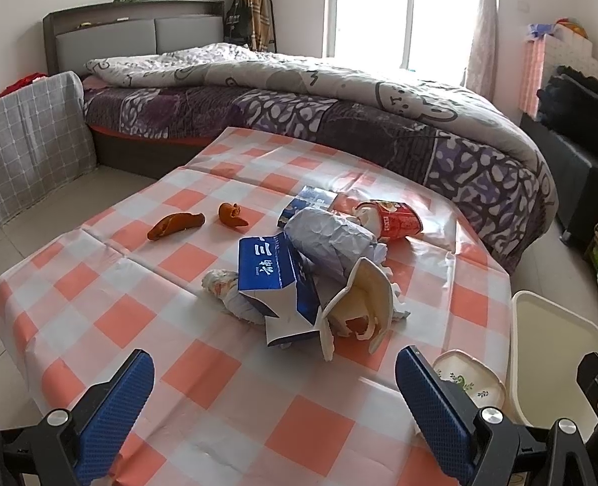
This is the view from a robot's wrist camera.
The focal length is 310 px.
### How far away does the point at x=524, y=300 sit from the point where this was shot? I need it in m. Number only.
0.368

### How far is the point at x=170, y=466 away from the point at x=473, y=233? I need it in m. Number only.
0.582

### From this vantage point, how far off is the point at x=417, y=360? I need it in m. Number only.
0.095

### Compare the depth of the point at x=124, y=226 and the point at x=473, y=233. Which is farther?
point at x=473, y=233

